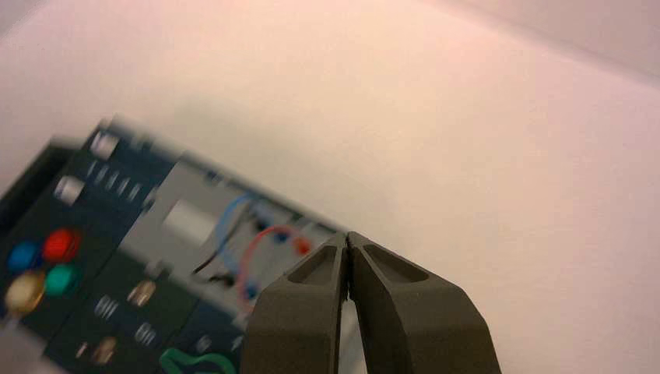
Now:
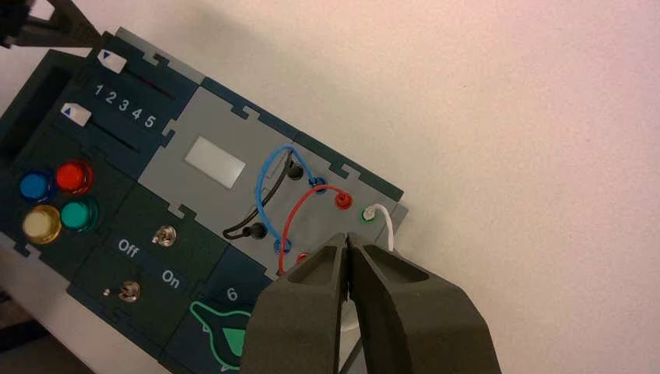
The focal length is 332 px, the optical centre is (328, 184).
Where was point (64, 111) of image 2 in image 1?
[59, 187]
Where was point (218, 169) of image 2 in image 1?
[193, 228]
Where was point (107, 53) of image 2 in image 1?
[102, 135]
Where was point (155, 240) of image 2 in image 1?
[132, 296]
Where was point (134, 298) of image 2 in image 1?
[109, 355]
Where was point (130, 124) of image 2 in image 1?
[117, 195]
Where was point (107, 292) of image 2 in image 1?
[83, 352]
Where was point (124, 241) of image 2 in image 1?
[104, 300]
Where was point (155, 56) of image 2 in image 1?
[143, 136]
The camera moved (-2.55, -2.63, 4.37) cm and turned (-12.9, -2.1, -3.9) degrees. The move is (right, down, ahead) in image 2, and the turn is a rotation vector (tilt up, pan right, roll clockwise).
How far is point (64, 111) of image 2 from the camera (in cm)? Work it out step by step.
Same point in image 1: (59, 187)
Lens distortion: small
Corrected for the turn = (59, 187) rotated by (12.9, 2.1, 3.9) degrees = (74, 94)
Disparity in y = 94 − 111 = -17 px
Pixels from centre = 94 − 184 = -90 px
Depth = (focal length × move down − pixels from centre × move ahead) / disparity = (332 × (-2.63) − (-90) × 4.37) / (-17) = (-873.16 − (-393.3)) / (-17) = -479.86 / (-17) = 28.2 cm
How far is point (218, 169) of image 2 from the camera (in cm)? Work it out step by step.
Same point in image 1: (193, 228)
Lens distortion: small
Corrected for the turn = (193, 228) rotated by (12.9, 2.1, 3.9) degrees = (207, 144)
Disparity in y = 144 − 169 = -25 px
Pixels from centre = 144 − 184 = -40 px
Depth = (focal length × move down − pixels from centre × move ahead) / disparity = (332 × (-2.63) − (-40) × 4.37) / (-25) = (-873.16 − (-174.8)) / (-25) = -698.36 / (-25) = 27.9 cm
